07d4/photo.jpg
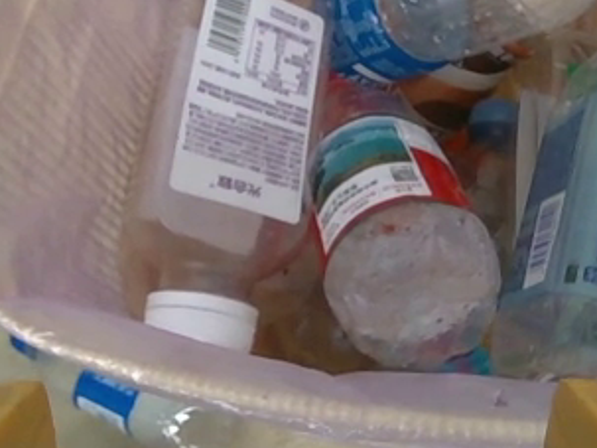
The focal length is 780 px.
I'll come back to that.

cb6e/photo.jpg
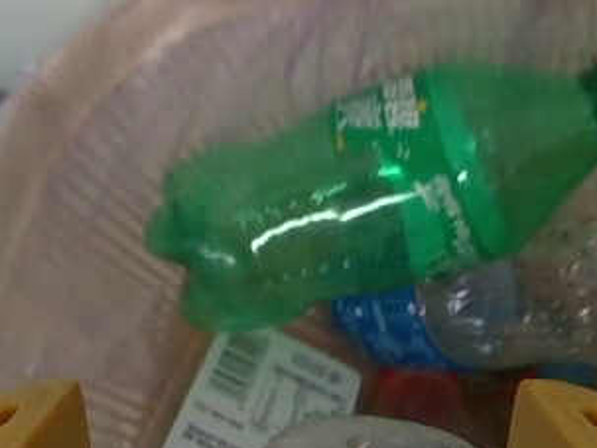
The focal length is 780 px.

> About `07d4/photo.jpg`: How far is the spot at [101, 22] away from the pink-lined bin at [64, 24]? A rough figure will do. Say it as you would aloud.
two centimetres
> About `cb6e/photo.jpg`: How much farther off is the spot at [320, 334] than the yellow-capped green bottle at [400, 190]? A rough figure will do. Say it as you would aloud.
seven centimetres
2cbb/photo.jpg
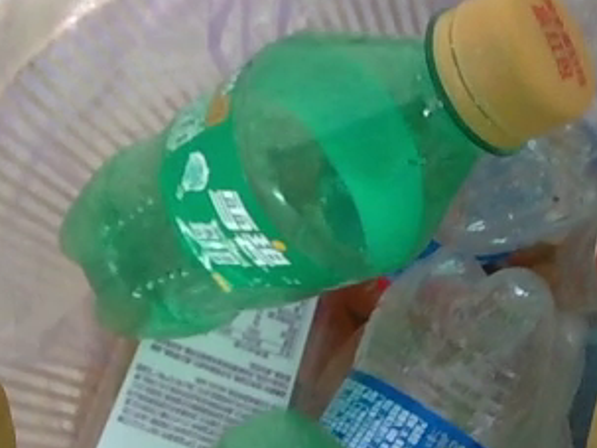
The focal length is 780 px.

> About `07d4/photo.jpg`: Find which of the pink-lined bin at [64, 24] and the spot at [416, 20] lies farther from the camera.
the spot at [416, 20]
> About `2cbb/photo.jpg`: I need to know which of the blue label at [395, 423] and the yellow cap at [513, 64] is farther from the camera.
the blue label
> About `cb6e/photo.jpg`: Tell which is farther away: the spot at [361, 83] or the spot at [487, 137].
the spot at [361, 83]
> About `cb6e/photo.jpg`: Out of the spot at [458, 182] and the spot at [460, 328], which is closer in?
the spot at [458, 182]
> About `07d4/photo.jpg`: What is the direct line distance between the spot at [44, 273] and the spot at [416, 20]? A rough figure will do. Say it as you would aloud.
eighteen centimetres
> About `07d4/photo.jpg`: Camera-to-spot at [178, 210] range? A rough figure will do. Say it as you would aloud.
twenty-eight centimetres
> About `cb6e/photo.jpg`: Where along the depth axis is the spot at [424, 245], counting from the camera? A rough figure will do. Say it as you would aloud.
twenty-two centimetres
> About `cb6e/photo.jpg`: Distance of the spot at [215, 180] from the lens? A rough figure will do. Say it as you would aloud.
twenty-four centimetres
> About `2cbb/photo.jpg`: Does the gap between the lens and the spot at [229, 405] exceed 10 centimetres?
yes
